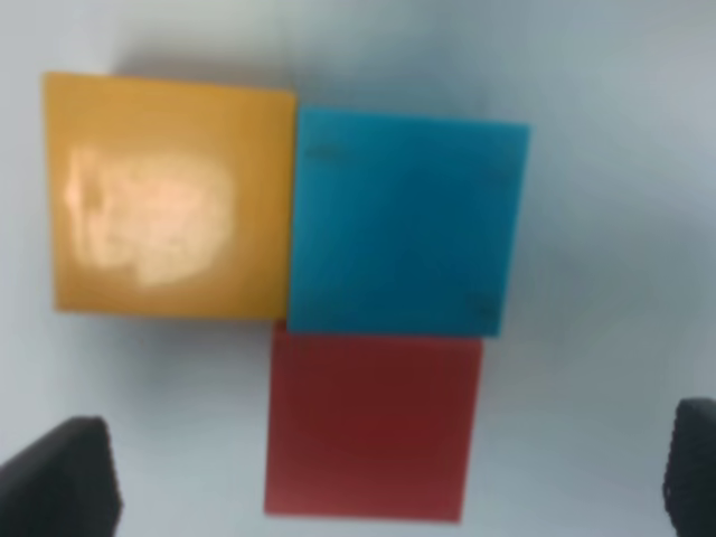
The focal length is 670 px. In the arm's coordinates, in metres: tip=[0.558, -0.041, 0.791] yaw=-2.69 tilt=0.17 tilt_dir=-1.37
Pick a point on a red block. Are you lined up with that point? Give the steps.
Red block: pixel (369, 425)
Spot straight below the gripper: (375, 409)
Offset right in the image ≈ -0.002 m
Offset up in the image ≈ -0.004 m
Image right, in the arm's axes = (cos(yaw), sin(yaw)) = (cos(-2.69), sin(-2.69)) = (-0.900, -0.436)
Image up, in the arm's axes = (-sin(yaw), cos(yaw)) = (0.436, -0.900)
Move = offset right × image right + offset up × image up = -0.002 × (-0.900, -0.436) + (-0.004) × (0.436, -0.900) = (0.000, 0.004) m
Target = tip + move = (0.558, -0.041) + (0.000, 0.004) = (0.558, -0.037) m
Length of the move = √(0.000² + 0.004²) = 0.004 m
Lined up (within 0.02 m)? 0.004 < 0.02, so yes
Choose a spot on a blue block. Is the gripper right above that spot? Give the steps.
Blue block: pixel (403, 224)
Spot straight below the gripper: (375, 409)
Offset right in the image ≈ 0.005 m
Offset up in the image ≈ 0.038 m
Image right, in the arm's axes = (cos(yaw), sin(yaw)) = (cos(-2.69), sin(-2.69)) = (-0.900, -0.436)
Image up, in the arm's axes = (-sin(yaw), cos(yaw)) = (0.436, -0.900)
Move = offset right × image right + offset up × image up = 0.005 × (-0.900, -0.436) + 0.038 × (0.436, -0.900) = (0.012, -0.036) m
Target = tip + move = (0.558, -0.041) + (0.012, -0.036) = (0.570, -0.077) m
Length of the move = √(0.012² + (-0.036)²) = 0.038 m
Lined up (within 0.02 m)? 0.038 ≥ 0.02, so no
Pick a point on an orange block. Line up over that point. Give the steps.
Orange block: pixel (169, 196)
Spot straight below the gripper: (375, 409)
Offset right in the image ≈ -0.038 m
Offset up in the image ≈ 0.044 m
Image right, in the arm's axes = (cos(yaw), sin(yaw)) = (cos(-2.69), sin(-2.69)) = (-0.900, -0.436)
Image up, in the arm's axes = (-sin(yaw), cos(yaw)) = (0.436, -0.900)
Move = offset right × image right + offset up × image up = -0.038 × (-0.900, -0.436) + 0.044 × (0.436, -0.900) = (0.053, -0.023) m
Target = tip + move = (0.558, -0.041) + (0.053, -0.023) = (0.611, -0.064) m
Length of the move = √(0.053² + (-0.023)²) = 0.058 m
Lined up before moving (within 0.02 m)? 0.058 ≥ 0.02, so no
